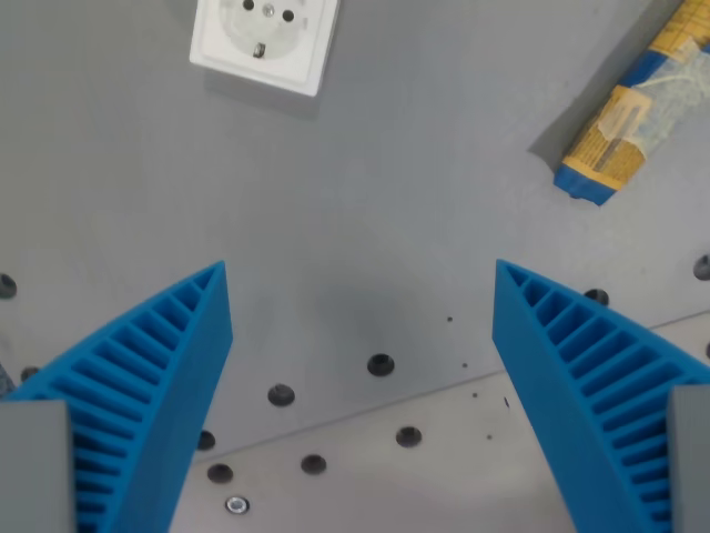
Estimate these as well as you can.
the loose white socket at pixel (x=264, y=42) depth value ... 32.3 cm
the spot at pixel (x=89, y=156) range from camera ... 38.1 cm
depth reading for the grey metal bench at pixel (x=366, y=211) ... 39.8 cm
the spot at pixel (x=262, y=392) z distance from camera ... 45.1 cm
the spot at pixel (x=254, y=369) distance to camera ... 44.3 cm
